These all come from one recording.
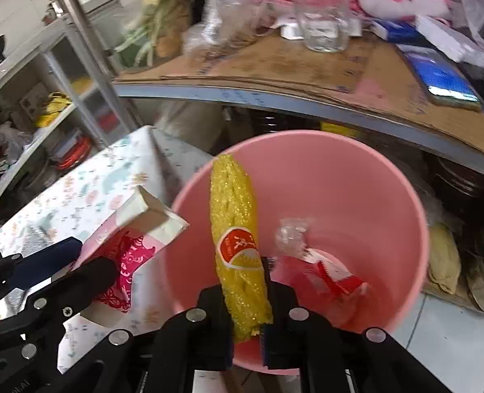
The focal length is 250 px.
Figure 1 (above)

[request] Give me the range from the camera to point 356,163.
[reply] Approximately 9.0 inches.
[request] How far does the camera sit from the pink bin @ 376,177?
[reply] Around 8.4 inches.
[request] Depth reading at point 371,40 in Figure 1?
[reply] Around 11.8 inches.
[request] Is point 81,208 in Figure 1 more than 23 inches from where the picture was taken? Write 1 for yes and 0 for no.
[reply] 0
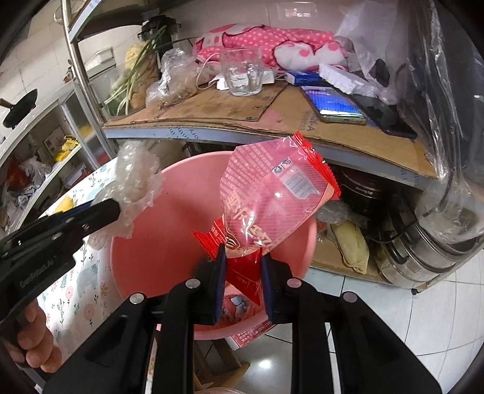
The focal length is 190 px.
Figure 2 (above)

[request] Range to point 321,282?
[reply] Roughly 21.4 inches from the viewpoint.
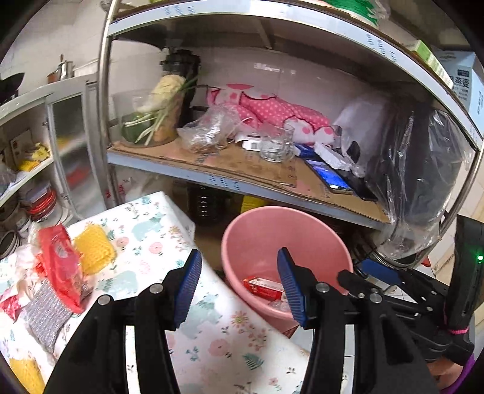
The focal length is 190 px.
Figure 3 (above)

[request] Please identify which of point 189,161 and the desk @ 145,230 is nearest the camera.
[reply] The desk @ 145,230, it seems.
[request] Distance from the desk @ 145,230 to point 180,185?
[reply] 21.2 inches
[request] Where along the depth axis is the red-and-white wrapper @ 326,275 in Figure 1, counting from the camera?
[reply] Its depth is about 11.6 inches.
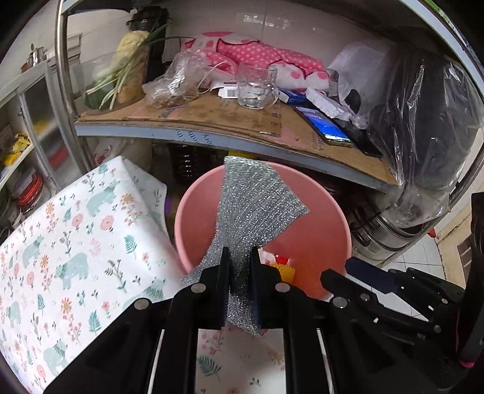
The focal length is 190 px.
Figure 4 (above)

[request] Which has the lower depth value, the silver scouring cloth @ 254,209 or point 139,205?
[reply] The silver scouring cloth @ 254,209 is in front.
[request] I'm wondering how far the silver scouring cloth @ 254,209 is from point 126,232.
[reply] Roughly 6.4 inches.
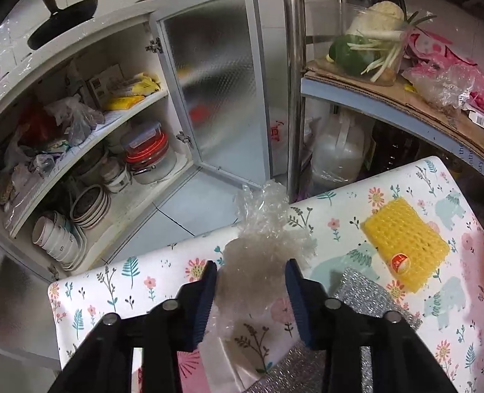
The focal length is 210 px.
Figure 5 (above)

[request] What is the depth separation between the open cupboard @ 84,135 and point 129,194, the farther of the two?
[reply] Point 129,194 sits 10.8 inches further back.
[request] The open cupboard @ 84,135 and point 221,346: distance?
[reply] That's roughly 29.8 inches.
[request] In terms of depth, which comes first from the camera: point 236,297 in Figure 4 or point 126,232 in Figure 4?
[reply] Pretty sure it's point 236,297 in Figure 4.
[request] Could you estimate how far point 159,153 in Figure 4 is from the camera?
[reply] Around 27.4 inches.
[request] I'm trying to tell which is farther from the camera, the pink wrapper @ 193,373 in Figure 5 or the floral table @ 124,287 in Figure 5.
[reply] It would be the floral table.
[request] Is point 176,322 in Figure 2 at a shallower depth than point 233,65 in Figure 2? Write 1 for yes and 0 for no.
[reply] 1
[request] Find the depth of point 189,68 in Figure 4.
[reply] Roughly 10.7 inches from the viewpoint.
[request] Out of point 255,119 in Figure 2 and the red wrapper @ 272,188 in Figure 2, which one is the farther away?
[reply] Point 255,119 in Figure 2 is further.
